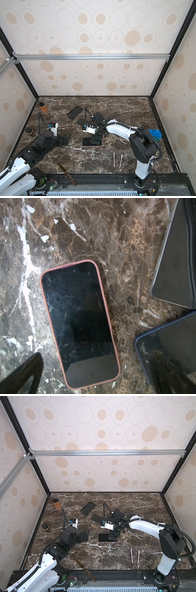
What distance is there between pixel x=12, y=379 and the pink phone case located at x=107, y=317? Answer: 10.0 centimeters.
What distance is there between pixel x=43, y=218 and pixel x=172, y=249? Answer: 16.9 centimeters.
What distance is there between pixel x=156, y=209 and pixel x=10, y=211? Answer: 18.8 centimeters.
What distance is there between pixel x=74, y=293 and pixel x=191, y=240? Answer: 16.1 centimeters.
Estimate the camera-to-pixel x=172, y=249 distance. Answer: 14.0 centimeters.
